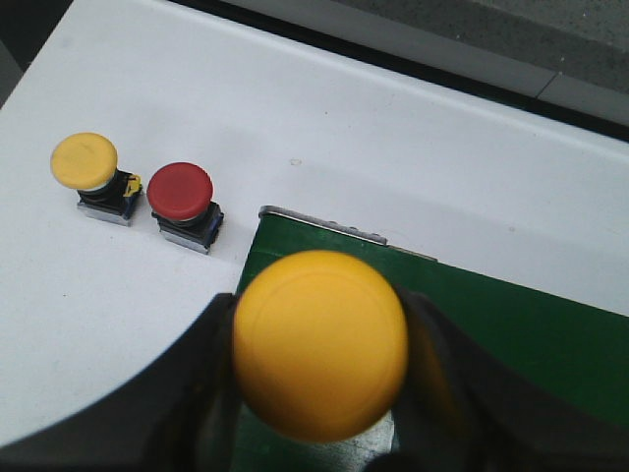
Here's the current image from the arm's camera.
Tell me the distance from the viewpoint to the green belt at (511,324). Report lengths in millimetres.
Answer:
286
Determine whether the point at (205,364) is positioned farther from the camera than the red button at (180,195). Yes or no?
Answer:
no
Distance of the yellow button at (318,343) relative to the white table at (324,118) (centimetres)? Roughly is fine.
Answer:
32
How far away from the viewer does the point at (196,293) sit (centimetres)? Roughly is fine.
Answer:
34
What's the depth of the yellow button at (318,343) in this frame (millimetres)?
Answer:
102
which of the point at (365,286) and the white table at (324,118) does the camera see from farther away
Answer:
white table at (324,118)
